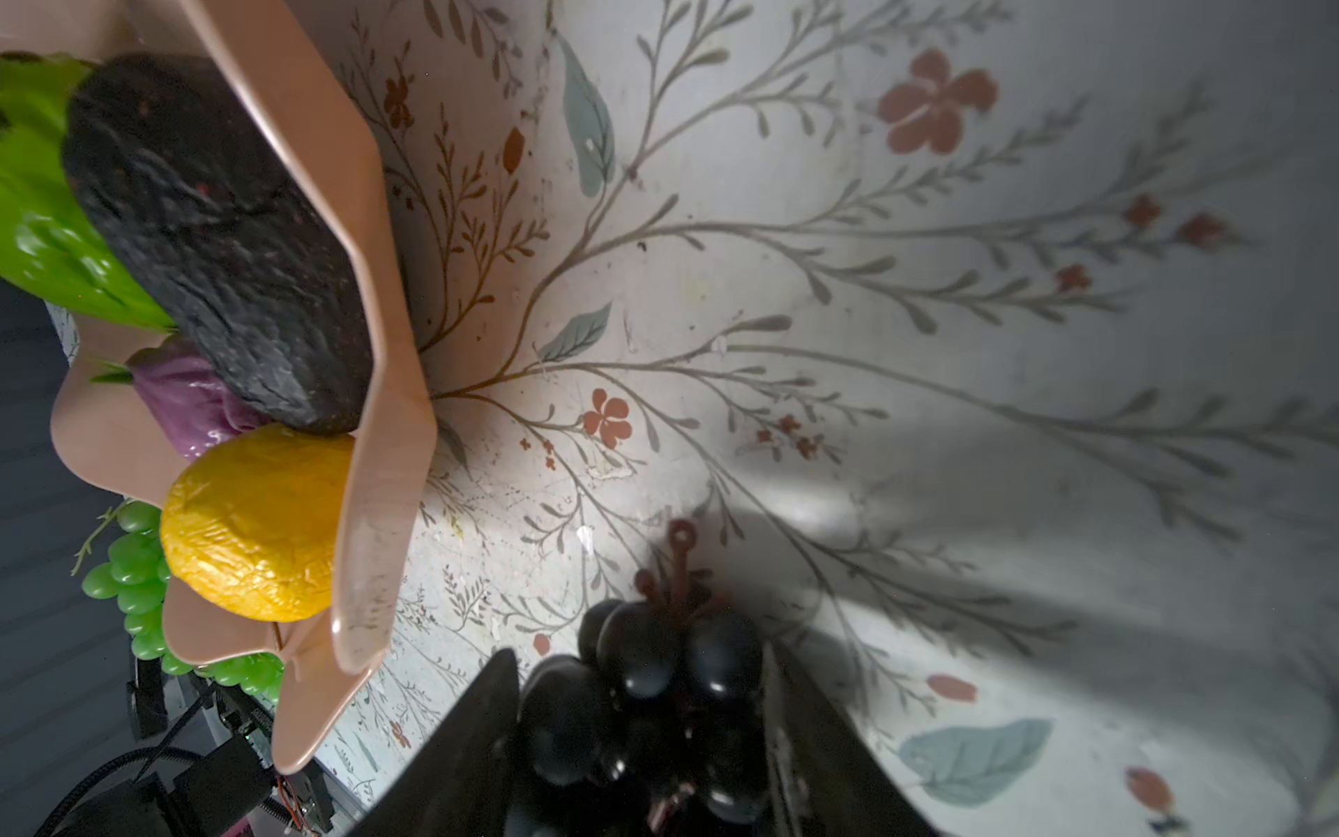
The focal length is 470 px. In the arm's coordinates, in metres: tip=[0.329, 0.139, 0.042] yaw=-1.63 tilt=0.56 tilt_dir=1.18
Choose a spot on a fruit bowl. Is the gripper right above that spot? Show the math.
Fruit bowl: at (114, 448)
Where the gripper would land: (663, 661)
Gap right in the picture ≈ -0.249 m
Gap up in the picture ≈ 0.002 m
Picture right, in the arm's axes = (cos(yaw), sin(yaw)) = (cos(-1.63), sin(-1.63)) = (-0.059, -0.998)
Picture up, in the arm's axes = (-sin(yaw), cos(yaw)) = (0.998, -0.059)
Move = gap right × picture right + gap up × picture up = -0.249 × (-0.059, -0.998) + 0.002 × (0.998, -0.059) = (0.017, 0.248) m
New position = tip + move = (0.329, 0.139) + (0.017, 0.248) = (0.346, 0.387) m
Length of the move = √(0.017² + 0.248²) = 0.249 m
Lined up (within 0.02 m)? 0.249 ≥ 0.02, so no
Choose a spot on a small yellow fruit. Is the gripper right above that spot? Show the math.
Small yellow fruit: at (248, 527)
Where the gripper would land: (663, 661)
Gap right in the picture ≈ -0.102 m
Gap up in the picture ≈ 0.014 m
Picture right, in the arm's axes = (cos(yaw), sin(yaw)) = (cos(-1.63), sin(-1.63)) = (-0.059, -0.998)
Picture up, in the arm's axes = (-sin(yaw), cos(yaw)) = (0.998, -0.059)
Move = gap right × picture right + gap up × picture up = -0.102 × (-0.059, -0.998) + 0.014 × (0.998, -0.059) = (0.020, 0.101) m
New position = tip + move = (0.329, 0.139) + (0.020, 0.101) = (0.349, 0.240) m
Length of the move = √(0.020² + 0.101²) = 0.103 m
Lined up (within 0.02 m)? 0.103 ≥ 0.02, so no
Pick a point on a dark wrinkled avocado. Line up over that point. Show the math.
Dark wrinkled avocado: at (197, 207)
Where the gripper would land: (663, 661)
Gap right in the picture ≈ -0.103 m
Gap up in the picture ≈ 0.085 m
Picture right, in the arm's axes = (cos(yaw), sin(yaw)) = (cos(-1.63), sin(-1.63)) = (-0.059, -0.998)
Picture up, in the arm's axes = (-sin(yaw), cos(yaw)) = (0.998, -0.059)
Move = gap right × picture right + gap up × picture up = -0.103 × (-0.059, -0.998) + 0.085 × (0.998, -0.059) = (0.091, 0.098) m
New position = tip + move = (0.329, 0.139) + (0.091, 0.098) = (0.420, 0.237) m
Length of the move = √(0.091² + 0.098²) = 0.134 m
Lined up to begin with (within 0.02 m)? 0.134 ≥ 0.02, so no
